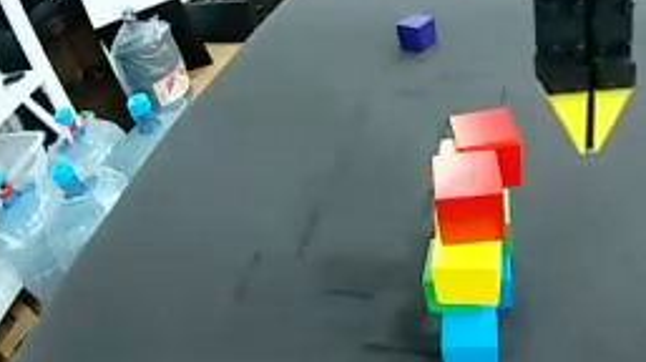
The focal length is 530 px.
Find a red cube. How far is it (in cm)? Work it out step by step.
Pixel: (466, 179)
Edge pixels: (466, 155), (472, 242)
Apparent size = √((472 − 466)² + (242 − 155)²) = 87 px
Actual size ≈ 4.0 cm
Depth = focal length × actual size ÷ apparent size = 530 × 4.0 ÷ 87 = 24.4 cm
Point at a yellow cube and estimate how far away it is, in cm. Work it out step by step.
Pixel: (466, 270)
Edge pixels: (433, 272), (501, 272)
Apparent size = 501 − 433 = 68 px
Actual size ≈ 3.1 cm
Depth = focal length × actual size ÷ apparent size = 530 × 3.1 ÷ 68 = 24.2 cm
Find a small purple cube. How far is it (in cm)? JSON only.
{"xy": [416, 31], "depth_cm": 54.1}
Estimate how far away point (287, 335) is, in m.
0.33
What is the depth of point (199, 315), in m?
0.35
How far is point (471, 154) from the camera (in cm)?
24.3
